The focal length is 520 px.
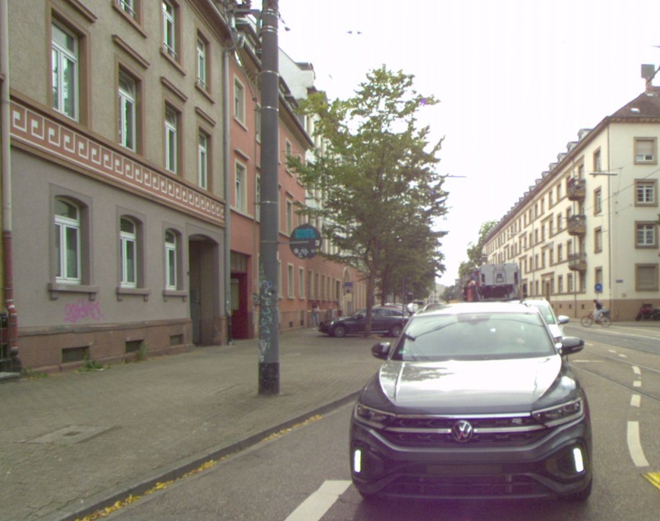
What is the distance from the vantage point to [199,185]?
1852cm

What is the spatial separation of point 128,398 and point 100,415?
4.43 ft

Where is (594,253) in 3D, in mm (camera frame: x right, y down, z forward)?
(21915, -726, 39219)

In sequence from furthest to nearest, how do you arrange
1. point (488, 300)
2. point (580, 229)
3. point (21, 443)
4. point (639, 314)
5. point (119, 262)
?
point (580, 229)
point (639, 314)
point (488, 300)
point (119, 262)
point (21, 443)

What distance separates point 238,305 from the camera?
22897 mm

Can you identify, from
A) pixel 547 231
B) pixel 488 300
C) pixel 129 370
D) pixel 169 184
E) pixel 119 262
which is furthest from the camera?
pixel 547 231

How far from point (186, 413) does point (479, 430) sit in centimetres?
596

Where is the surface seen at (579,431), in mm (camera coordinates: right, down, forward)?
(1735, 1183, 3231)

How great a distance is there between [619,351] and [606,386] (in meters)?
6.97

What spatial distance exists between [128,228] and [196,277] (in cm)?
535

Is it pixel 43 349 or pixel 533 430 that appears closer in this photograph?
pixel 533 430

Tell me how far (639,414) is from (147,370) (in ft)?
34.7

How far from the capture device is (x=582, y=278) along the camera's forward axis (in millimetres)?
42694

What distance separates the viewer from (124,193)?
45.4 ft

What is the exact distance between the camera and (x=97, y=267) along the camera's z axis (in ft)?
41.9

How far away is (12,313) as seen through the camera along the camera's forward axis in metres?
10.4

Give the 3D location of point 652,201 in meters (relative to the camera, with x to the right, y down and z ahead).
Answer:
(24.14, -4.55, 34.92)

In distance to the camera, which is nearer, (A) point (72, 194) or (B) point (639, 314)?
(A) point (72, 194)

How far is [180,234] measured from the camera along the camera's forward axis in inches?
657

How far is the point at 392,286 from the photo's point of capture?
3538cm

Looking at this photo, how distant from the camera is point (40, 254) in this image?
11149mm

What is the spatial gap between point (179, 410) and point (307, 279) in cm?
2427
